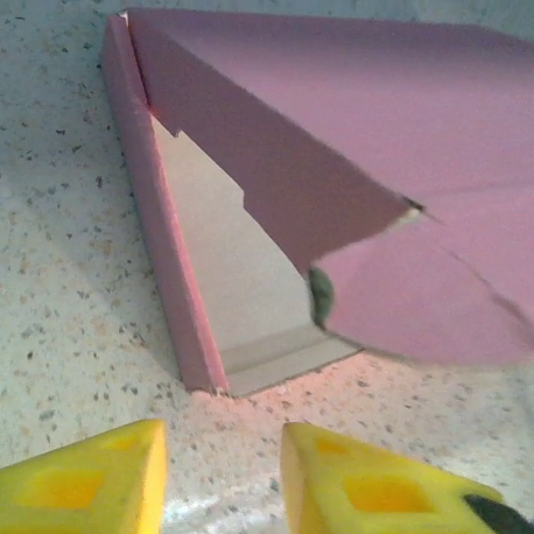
- Compute the x-y correction (gripper frame, no approach) needed to point the gripper at the paper box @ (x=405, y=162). Answer in m. No need to be exact. Answer in JSON. Count right and up as positive.
- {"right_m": 0.03, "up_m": 0.05}
- Still short of the paper box after the jaws advance 0.03 metres straight ahead? Answer in JSON.
- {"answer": false}
